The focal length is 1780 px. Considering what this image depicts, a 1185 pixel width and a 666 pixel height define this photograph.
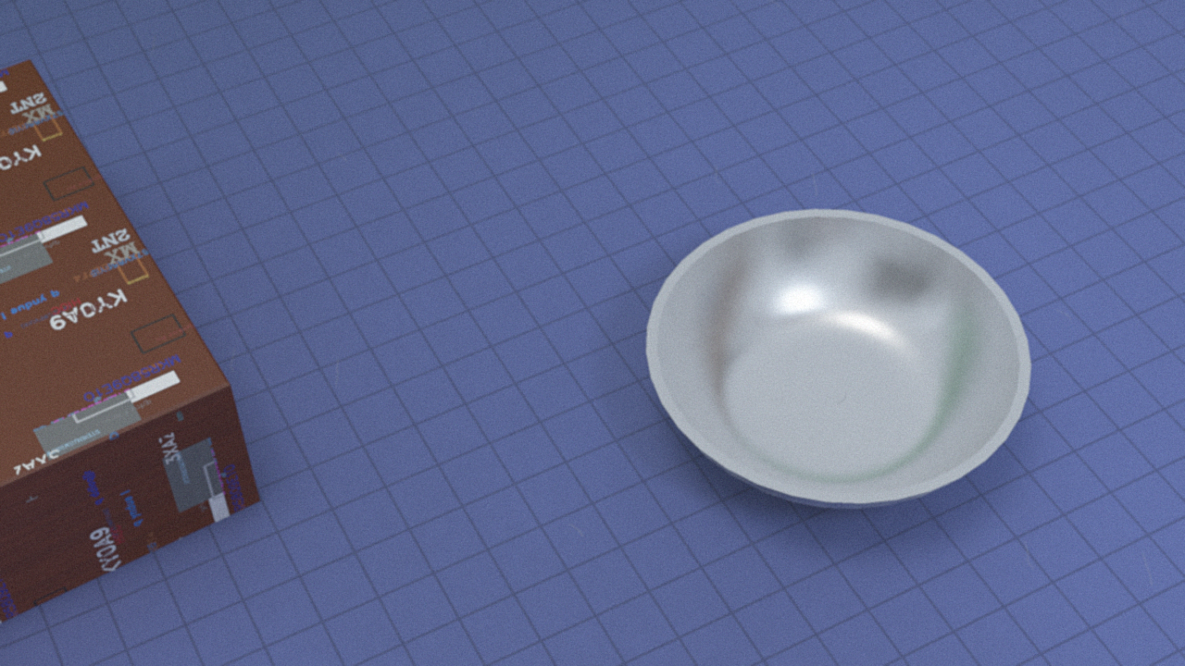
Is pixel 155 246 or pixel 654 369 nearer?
pixel 654 369

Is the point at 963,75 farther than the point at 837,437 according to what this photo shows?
Yes

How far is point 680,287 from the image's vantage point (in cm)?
50.7

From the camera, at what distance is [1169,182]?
0.571 m

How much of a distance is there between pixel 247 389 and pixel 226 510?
0.148ft

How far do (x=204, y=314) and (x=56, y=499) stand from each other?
103 mm

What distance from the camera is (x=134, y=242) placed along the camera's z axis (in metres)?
0.483

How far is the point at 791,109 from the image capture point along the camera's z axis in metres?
0.594

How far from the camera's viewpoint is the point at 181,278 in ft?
1.791

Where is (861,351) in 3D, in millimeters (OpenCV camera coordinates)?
(78, 5, 521)

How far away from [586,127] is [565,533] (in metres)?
0.161

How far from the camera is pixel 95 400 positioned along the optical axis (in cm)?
44.8

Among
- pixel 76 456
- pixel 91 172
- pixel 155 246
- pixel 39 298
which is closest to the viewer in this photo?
pixel 76 456

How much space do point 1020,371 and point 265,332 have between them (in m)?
0.219

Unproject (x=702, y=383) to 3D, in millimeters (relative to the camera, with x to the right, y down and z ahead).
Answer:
(31, 14, 506)

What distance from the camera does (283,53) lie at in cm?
61.4

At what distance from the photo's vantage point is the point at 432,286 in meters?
0.544
